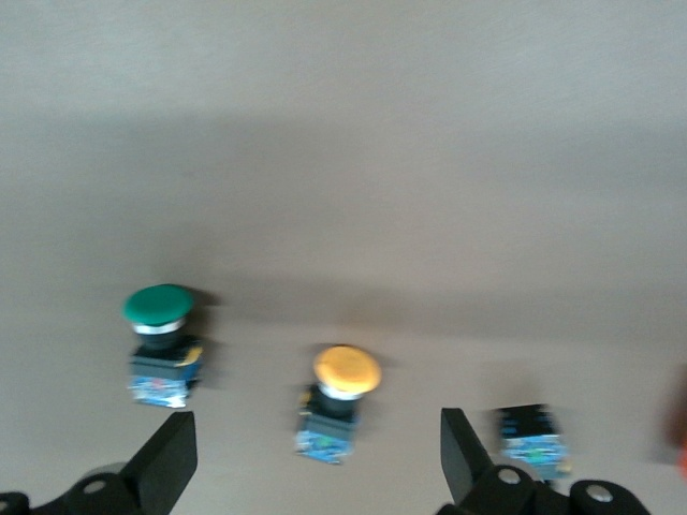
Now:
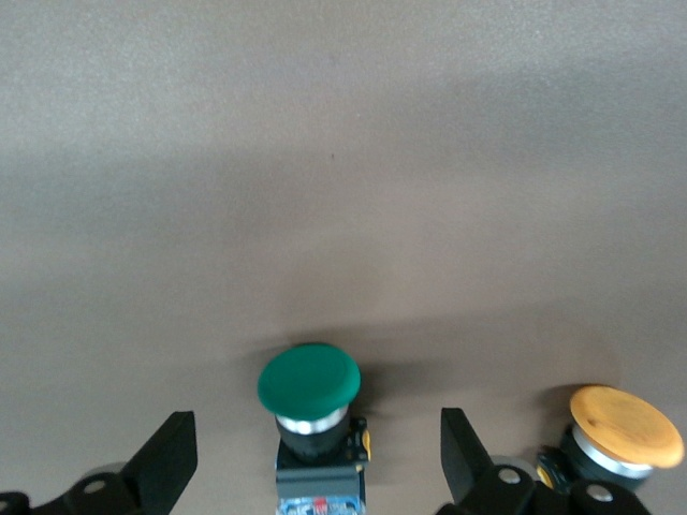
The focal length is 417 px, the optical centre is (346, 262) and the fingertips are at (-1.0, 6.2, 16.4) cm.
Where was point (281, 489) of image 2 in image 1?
[133, 368]
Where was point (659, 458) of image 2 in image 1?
[357, 388]
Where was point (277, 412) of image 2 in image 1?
[131, 320]
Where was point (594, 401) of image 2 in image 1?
[334, 354]
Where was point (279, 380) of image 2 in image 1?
[139, 302]
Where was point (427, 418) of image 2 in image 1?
[242, 350]
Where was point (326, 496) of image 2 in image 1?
[161, 378]
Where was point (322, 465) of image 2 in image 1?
[159, 357]
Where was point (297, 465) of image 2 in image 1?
[144, 355]
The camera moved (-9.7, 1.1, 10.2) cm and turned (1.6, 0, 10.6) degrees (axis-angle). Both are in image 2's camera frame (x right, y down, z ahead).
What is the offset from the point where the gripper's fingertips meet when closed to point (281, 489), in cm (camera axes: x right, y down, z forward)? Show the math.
Same point in image 1: (133, 368)
Lens distortion: small
With the camera's turn undone = (133, 368) rotated by (-1.6, 0, -10.6) degrees = (156, 418)
Disparity in x = 156 - 281 = -125 px
Pixels from centre = 156 - 346 = -190 px
Depth = (focal length * move right - pixels from centre * move ahead) / disparity = (417 * (-9.7) - (-190) * 10.2) / (-125) = (-4044.9 - (-1938)) / (-125) = -2106.9 / (-125) = 16.9 cm
Right of the camera ~ -2.6 cm
Down from the camera ~ 9.4 cm
Offset = (right, down, depth) - fingertips = (-2.6, 9.4, 16.9) - (-1.0, 6.2, 16.4) = (-1.6, 3.2, 0.5) cm
Is that point where the fingertips would close? no
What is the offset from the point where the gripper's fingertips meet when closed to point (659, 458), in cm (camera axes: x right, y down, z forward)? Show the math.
Same point in image 1: (357, 388)
Lens distortion: small
With the camera's turn undone = (357, 388) rotated by (-1.6, 0, -10.6) degrees = (381, 397)
Disparity in x = 381 - 659 = -278 px
Pixels from centre = 381 - 346 = 35 px
Depth = (focal length * move right - pixels from centre * move ahead) / disparity = (417 * (-9.7) - 35 * 10.2) / (-278) = (-4044.9 - 357) / (-278) = -4401.9 / (-278) = 15.8 cm
Right of the camera ~ 12.0 cm
Down from the camera ~ 7.5 cm
Offset = (right, down, depth) - fingertips = (12.0, 7.5, 15.8) - (-1.0, 6.2, 16.4) = (13.0, 1.3, -0.6) cm
Is that point where the fingertips would close? no
